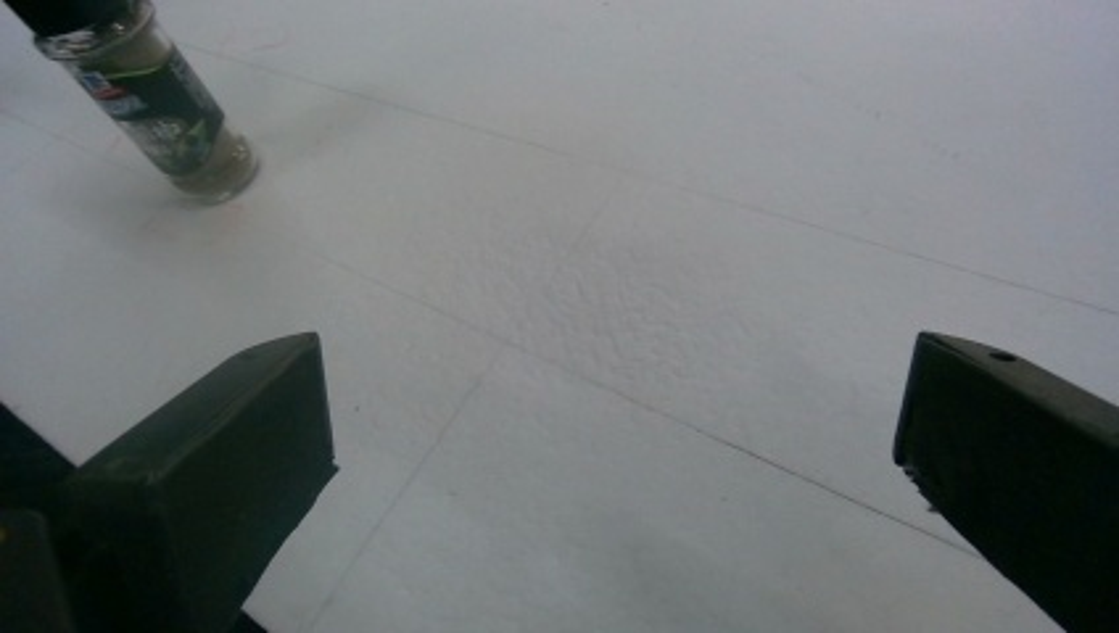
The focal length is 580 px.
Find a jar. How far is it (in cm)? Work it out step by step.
Position in the image: (164, 109)
Opposite edges: (105, 112), (172, 45)
Apparent size = √((172 − 105)² + (112 − 45)²) = 95 px
True size ≈ 3.7 cm
Distance from the camera = focal length × true size / apparent size = 580 × 3.7 / 95 = 22.6 cm
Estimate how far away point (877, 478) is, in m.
0.162
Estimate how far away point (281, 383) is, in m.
0.075
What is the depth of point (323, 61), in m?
0.322
